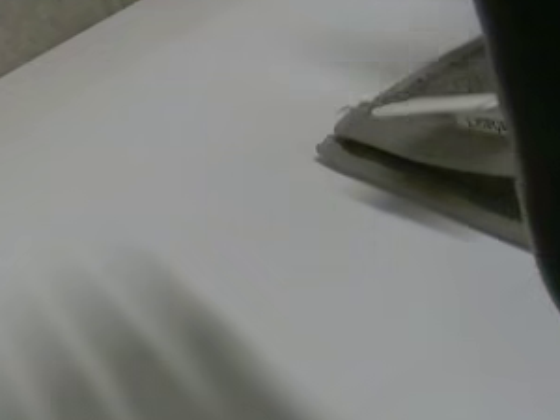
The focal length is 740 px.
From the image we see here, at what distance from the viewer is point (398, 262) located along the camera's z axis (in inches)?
9.95

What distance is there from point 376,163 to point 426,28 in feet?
0.428

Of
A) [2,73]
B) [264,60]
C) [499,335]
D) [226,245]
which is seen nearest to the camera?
[499,335]

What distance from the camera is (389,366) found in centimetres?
21.8

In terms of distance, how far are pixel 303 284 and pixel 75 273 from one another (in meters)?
0.105

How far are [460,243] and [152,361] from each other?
11.0 cm

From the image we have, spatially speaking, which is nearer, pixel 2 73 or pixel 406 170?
pixel 406 170

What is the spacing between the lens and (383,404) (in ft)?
0.681

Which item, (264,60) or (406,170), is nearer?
(406,170)

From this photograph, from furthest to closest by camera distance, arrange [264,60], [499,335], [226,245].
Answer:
[264,60], [226,245], [499,335]

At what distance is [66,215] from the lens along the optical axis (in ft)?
1.150

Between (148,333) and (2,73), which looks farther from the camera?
(2,73)

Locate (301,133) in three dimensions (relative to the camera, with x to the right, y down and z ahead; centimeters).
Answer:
(0.9, -3.6, 34.5)

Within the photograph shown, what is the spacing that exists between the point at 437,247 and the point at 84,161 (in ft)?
0.725

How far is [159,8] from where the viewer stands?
640 mm

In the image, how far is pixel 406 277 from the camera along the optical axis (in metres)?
0.246

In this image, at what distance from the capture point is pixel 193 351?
0.244 m

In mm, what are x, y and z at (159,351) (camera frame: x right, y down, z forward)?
(-42, 49, 248)

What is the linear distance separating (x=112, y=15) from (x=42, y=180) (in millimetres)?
335

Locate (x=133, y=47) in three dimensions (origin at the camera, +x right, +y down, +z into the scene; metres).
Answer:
(-0.115, -0.127, 0.564)

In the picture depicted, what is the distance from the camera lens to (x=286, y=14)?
0.501 m

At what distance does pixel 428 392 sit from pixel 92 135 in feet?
0.935

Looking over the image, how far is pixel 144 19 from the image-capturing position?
62.7 cm
